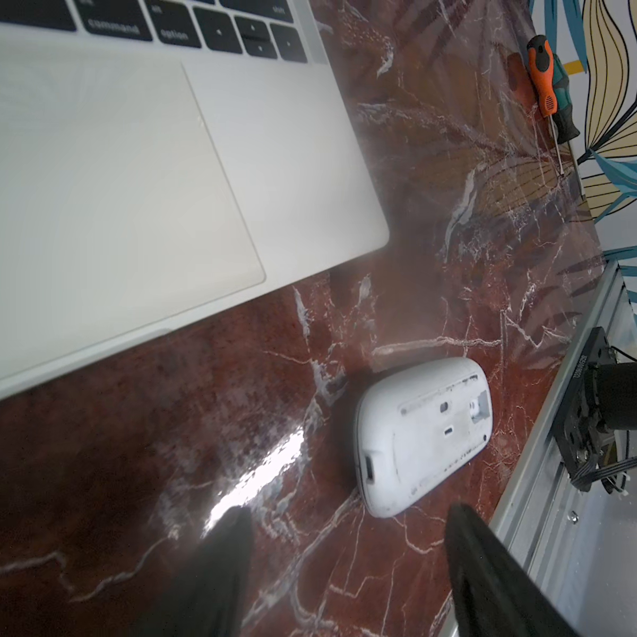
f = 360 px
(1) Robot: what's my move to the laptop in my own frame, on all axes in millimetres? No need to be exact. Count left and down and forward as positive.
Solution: [+77, -76, +58]
